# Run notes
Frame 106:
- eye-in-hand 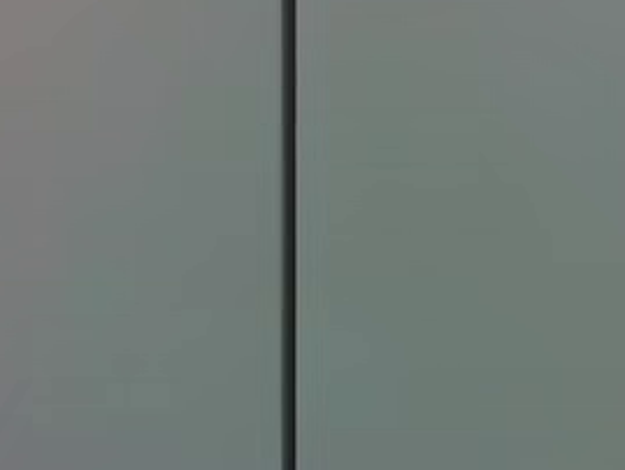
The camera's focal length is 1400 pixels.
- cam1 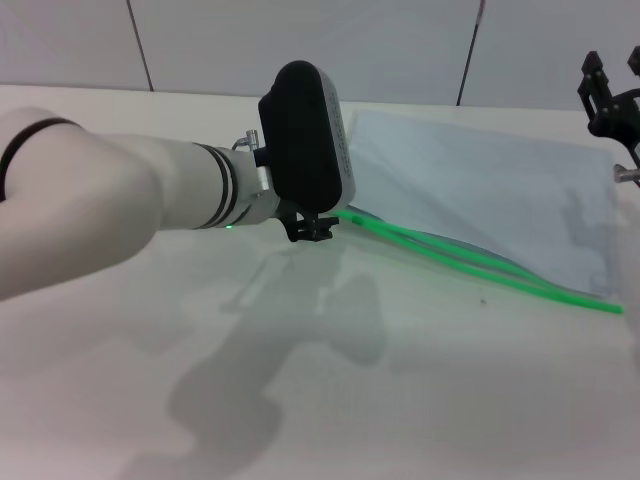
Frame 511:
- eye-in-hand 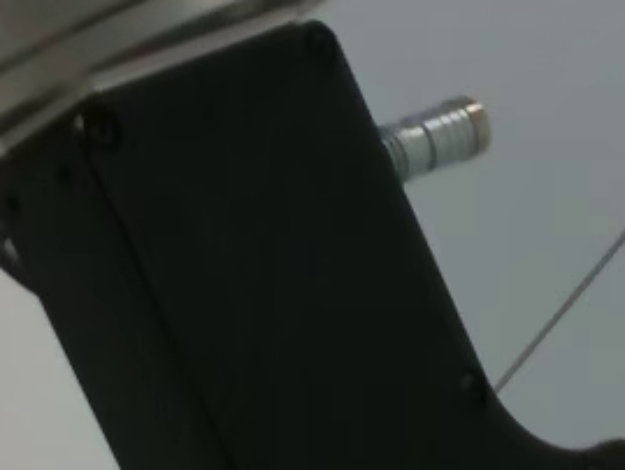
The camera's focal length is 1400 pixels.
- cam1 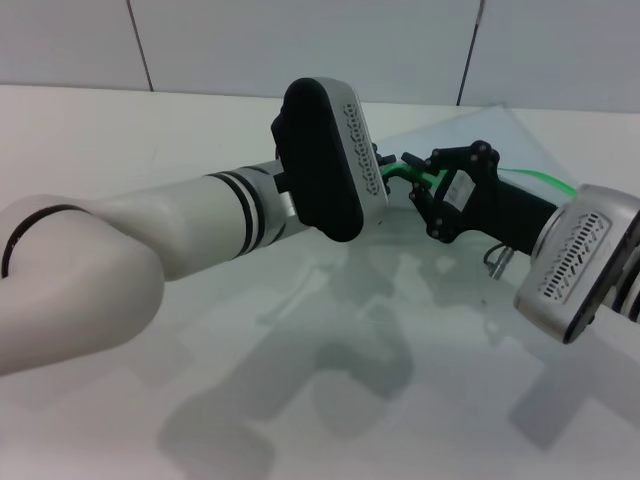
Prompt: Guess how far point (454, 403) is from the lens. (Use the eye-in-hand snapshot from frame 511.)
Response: ~125 mm.

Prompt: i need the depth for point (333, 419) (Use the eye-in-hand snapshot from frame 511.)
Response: ~118 mm.

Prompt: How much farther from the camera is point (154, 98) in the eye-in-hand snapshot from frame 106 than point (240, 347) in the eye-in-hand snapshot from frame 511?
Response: 250 mm.

